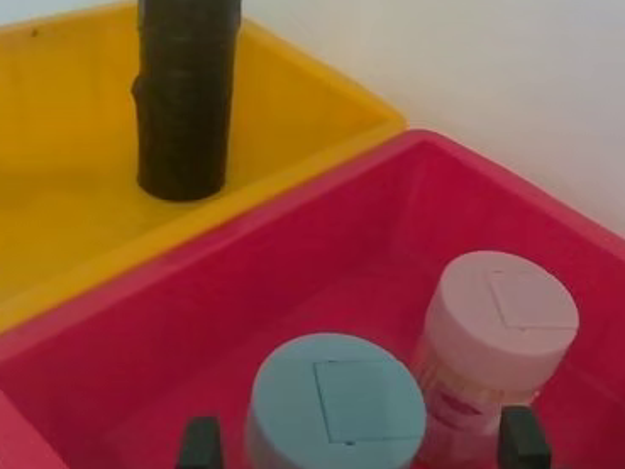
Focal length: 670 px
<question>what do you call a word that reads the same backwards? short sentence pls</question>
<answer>It's called a palindrome.</answer>
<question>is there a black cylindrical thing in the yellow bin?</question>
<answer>Yes, there is.</answer>
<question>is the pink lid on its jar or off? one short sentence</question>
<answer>The pink lid is on its jar.</answer>
<question>Estimate, in the real 3D scene, the distance from the blue-lidded jar @ (x=332, y=442) to the pink-lidded jar @ (x=495, y=339). Roughly is fine.</question>
<answer>7 cm</answer>
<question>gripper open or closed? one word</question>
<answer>Open</answer>
